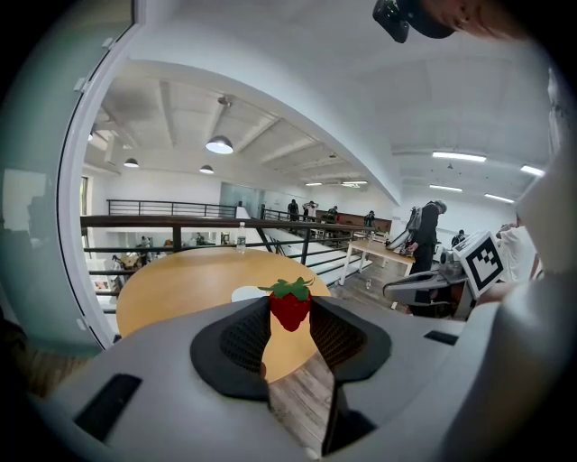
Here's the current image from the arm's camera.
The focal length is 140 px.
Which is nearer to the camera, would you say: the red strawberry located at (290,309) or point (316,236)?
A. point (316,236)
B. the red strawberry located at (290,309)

B.

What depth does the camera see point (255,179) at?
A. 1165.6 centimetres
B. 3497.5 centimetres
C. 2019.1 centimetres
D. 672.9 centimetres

D.

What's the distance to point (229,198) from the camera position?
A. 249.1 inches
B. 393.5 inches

A.

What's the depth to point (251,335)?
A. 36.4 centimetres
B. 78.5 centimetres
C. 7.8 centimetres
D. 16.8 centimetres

C.

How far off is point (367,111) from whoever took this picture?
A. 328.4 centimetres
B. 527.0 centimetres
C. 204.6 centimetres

C.

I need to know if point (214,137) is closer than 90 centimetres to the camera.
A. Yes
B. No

B.

